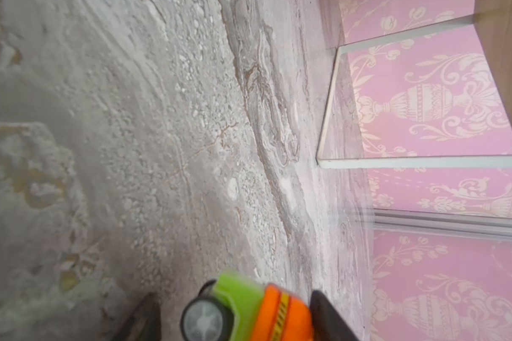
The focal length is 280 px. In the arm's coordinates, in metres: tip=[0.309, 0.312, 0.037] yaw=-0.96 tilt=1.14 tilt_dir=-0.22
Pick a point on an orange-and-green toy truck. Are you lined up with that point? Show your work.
Orange-and-green toy truck: pixel (245, 325)
Spot straight below the gripper: (232, 309)
Error right in the image ≈ -0.013 m (measured parallel to the ground, though from here the point appears right of the landing spot)
Error up in the image ≈ 0.002 m
Image right, in the arm's axes = (cos(yaw), sin(yaw)) = (cos(-0.96), sin(-0.96)) = (0.574, -0.819)
Image up, in the arm's axes = (-sin(yaw), cos(yaw)) = (0.819, 0.574)
Move = error right × image right + error up × image up = -0.013 × (0.574, -0.819) + 0.002 × (0.819, 0.574) = (-0.006, 0.012) m
Target = tip + move = (0.309, 0.312) + (-0.006, 0.012) = (0.303, 0.324) m
Distance to move = √((-0.006)² + 0.012²) = 0.013 m
Lined up (within 0.02 m)? 0.013 < 0.02, so yes
